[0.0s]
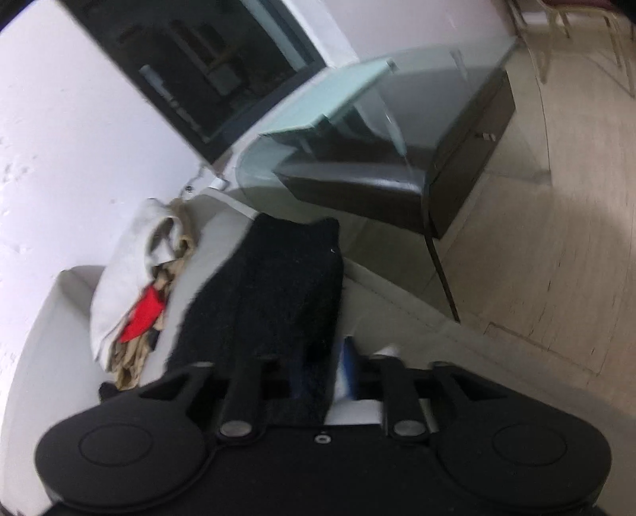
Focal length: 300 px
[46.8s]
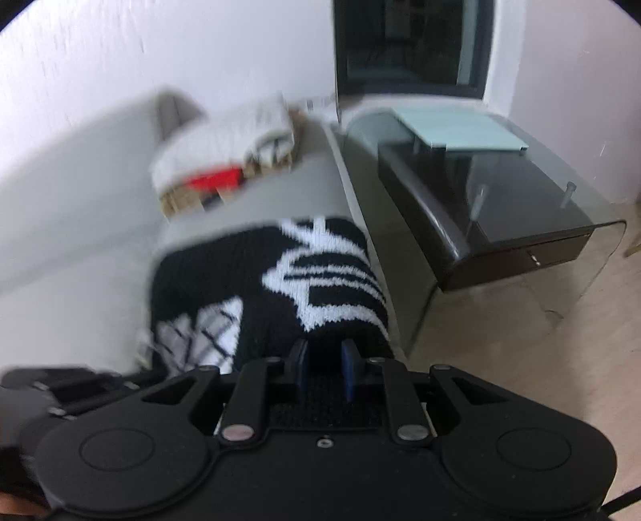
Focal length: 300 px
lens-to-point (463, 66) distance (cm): 64.4
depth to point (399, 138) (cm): 53.6
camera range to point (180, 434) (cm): 5.2
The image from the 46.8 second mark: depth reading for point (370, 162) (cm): 54.9
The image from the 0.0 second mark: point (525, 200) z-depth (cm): 80.7
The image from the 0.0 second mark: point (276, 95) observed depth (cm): 55.6
